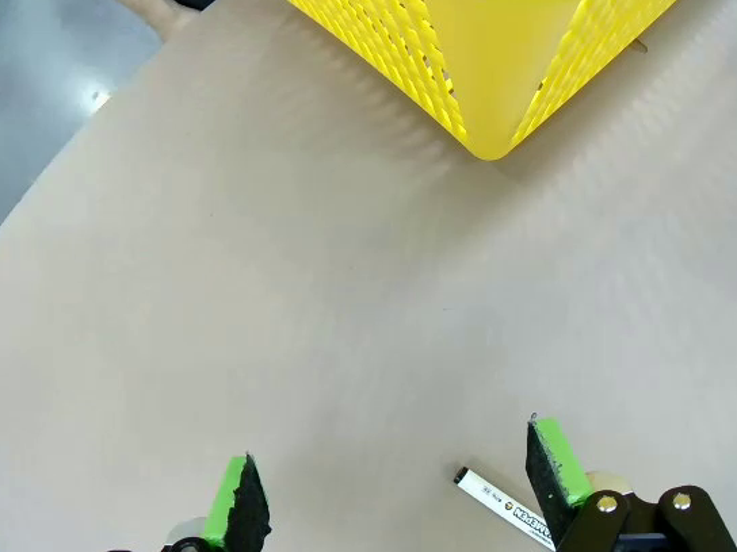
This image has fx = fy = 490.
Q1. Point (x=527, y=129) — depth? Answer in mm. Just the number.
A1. 228

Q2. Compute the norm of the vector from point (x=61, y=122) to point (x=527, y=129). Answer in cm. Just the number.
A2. 184.3

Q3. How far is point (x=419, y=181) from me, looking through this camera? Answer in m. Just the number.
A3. 0.258

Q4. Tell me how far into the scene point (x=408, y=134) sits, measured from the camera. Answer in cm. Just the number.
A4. 26.3

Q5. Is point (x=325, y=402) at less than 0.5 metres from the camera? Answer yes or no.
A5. Yes.

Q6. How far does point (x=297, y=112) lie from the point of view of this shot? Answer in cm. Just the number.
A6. 27.7

